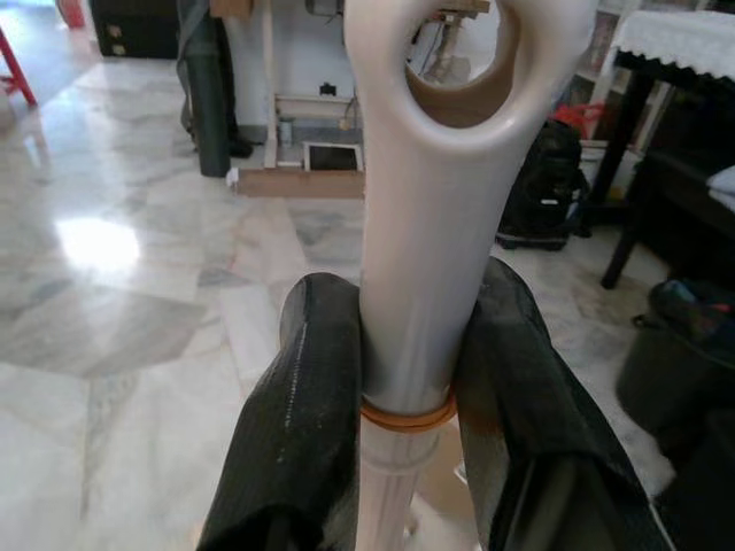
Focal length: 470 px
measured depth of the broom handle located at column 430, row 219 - 0.064 m
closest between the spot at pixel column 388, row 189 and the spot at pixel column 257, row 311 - the spot at pixel column 388, row 189
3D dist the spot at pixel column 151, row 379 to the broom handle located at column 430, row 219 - 1.093 m
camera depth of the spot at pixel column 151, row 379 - 1.011 m
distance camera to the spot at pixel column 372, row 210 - 0.069 m
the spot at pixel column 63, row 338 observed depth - 1.078 m
